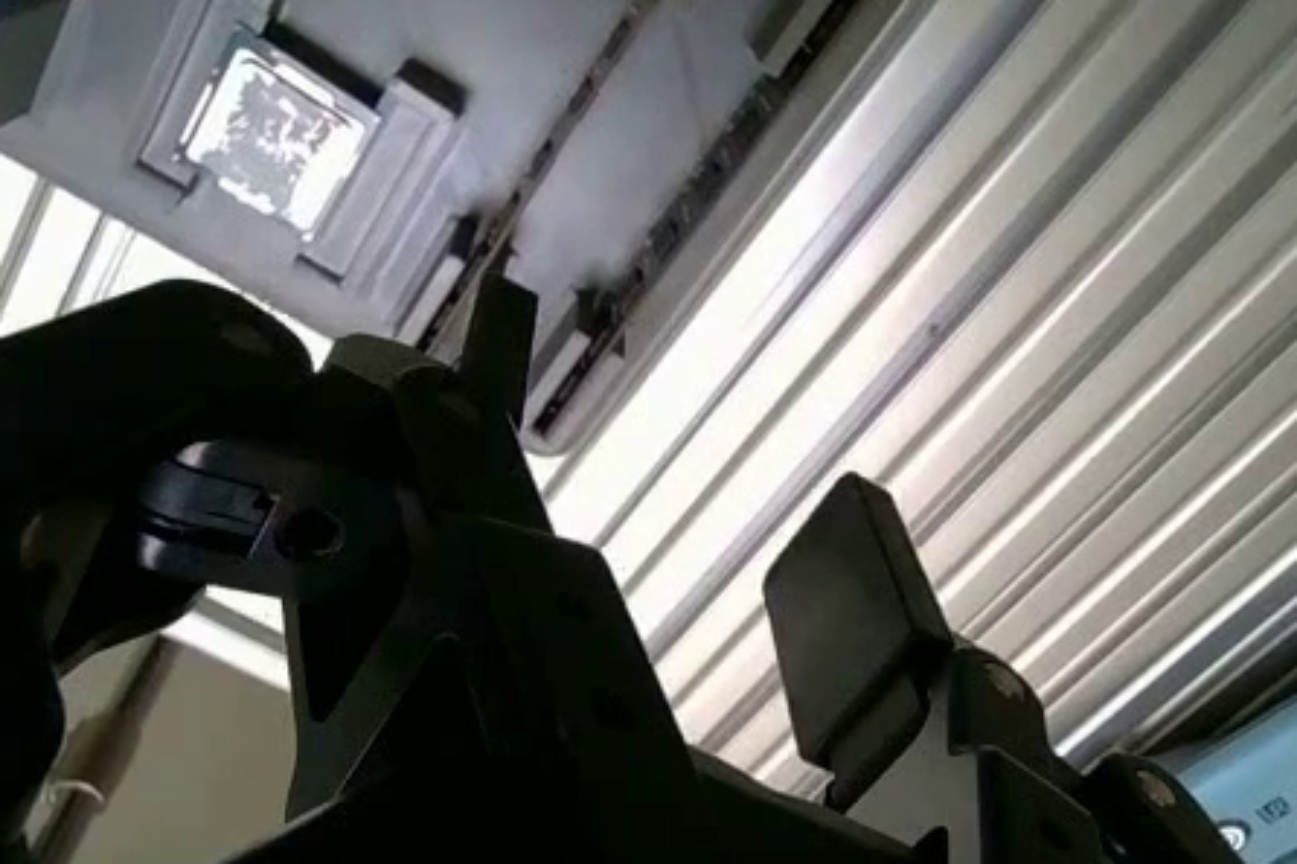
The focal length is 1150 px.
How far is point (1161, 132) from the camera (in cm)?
28.5
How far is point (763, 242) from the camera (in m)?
0.301
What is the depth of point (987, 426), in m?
0.329
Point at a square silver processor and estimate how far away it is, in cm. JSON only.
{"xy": [280, 135], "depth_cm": 26.8}
